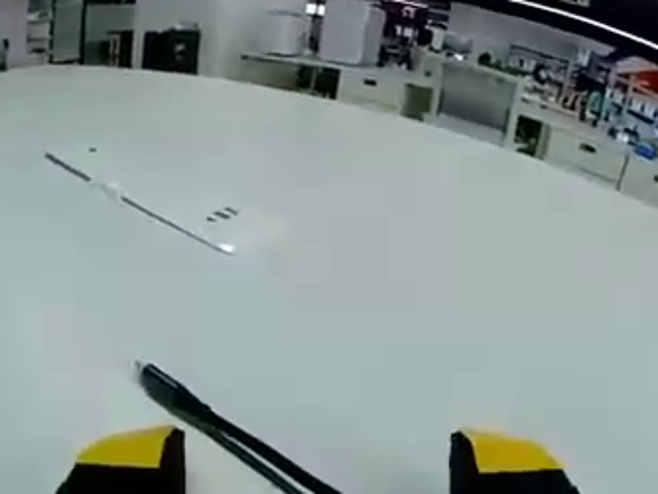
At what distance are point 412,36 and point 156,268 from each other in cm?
450.9

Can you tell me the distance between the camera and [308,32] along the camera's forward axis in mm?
2554

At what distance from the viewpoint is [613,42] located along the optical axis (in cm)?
418.3

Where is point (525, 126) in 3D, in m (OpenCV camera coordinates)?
(0.969, -0.596, 1.842)

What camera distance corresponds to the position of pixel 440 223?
1.054 ft

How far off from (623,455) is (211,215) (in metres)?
0.276

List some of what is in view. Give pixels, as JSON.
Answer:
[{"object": "cable", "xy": [292, 469]}]

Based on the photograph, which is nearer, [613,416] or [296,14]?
[613,416]

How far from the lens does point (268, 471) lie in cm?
11.9

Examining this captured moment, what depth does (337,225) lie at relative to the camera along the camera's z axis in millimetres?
291

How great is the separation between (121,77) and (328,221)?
910mm

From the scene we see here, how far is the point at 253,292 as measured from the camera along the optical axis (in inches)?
8.17

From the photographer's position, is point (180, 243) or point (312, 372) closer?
point (312, 372)

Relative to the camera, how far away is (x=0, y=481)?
86 millimetres

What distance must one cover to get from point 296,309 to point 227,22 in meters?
2.999

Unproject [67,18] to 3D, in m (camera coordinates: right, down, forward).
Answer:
(-3.494, -3.128, 4.191)

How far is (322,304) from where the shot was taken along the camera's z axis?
207mm

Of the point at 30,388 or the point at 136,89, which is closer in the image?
the point at 30,388
